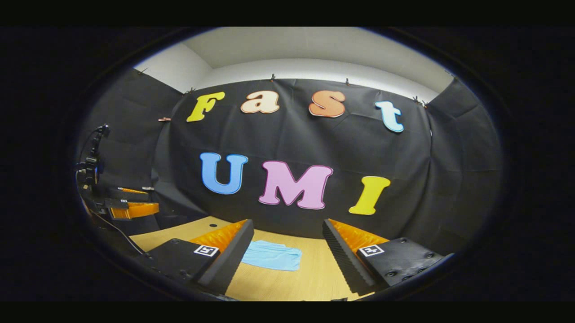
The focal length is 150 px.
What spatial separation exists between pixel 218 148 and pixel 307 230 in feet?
2.66

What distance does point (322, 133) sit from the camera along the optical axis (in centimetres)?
74.9

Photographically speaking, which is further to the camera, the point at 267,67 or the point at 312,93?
the point at 267,67

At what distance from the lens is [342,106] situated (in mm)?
736

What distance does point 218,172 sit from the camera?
823 mm

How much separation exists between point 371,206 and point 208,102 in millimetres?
1340

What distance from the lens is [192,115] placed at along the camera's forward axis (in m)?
0.82

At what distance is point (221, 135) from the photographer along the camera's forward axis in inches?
32.67

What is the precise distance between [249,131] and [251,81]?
0.47m

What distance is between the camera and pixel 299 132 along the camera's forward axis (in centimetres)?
76.2

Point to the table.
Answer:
[310,278]

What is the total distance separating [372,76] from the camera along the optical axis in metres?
0.94

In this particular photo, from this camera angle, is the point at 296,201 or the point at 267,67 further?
the point at 267,67

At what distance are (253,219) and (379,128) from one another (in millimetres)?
999

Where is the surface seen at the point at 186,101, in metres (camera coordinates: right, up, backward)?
(-0.804, 0.574, -0.811)

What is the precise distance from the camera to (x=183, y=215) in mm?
827

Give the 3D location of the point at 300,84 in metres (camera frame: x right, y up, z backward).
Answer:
(0.079, 0.593, -0.785)

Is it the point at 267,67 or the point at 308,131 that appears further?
the point at 267,67
